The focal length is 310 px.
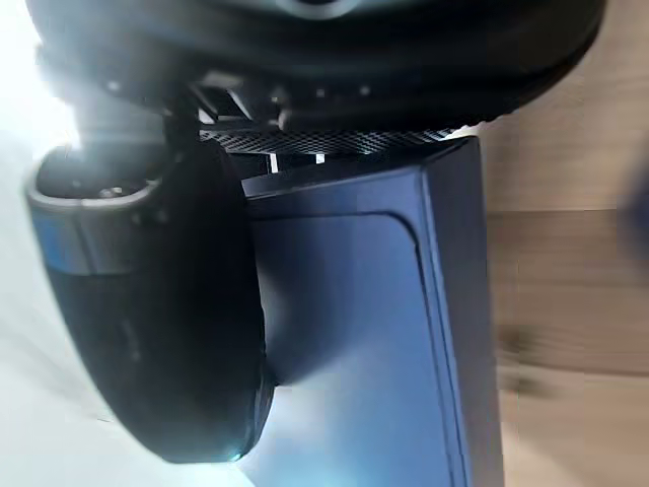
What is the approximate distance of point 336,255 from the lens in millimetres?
61

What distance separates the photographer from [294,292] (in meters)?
0.069

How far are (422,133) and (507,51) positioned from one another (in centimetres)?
3.0

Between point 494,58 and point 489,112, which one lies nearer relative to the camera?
point 494,58

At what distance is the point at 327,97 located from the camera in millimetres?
55

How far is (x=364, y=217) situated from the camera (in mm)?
55

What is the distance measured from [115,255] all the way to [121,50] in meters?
0.030

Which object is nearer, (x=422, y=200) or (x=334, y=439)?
(x=422, y=200)

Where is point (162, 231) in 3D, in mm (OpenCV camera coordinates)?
(-25, -2, 46)

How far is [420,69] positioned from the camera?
53 mm

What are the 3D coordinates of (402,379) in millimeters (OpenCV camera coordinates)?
(14, 27, 61)

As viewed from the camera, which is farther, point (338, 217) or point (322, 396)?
point (322, 396)

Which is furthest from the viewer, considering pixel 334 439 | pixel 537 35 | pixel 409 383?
pixel 334 439

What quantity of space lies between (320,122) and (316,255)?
0.027 metres

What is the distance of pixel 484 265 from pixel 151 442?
81 millimetres

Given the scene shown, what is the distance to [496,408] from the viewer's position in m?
0.085

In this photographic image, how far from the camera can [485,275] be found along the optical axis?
7.5cm

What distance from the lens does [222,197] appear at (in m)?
0.056

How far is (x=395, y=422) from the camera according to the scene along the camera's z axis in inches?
2.62

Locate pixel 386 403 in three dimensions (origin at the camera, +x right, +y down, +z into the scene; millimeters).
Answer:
(12, 34, 66)

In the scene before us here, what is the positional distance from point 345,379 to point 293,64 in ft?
0.214

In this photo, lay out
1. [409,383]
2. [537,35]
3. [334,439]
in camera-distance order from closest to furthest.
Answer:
[537,35] → [409,383] → [334,439]

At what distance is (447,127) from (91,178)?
68 mm
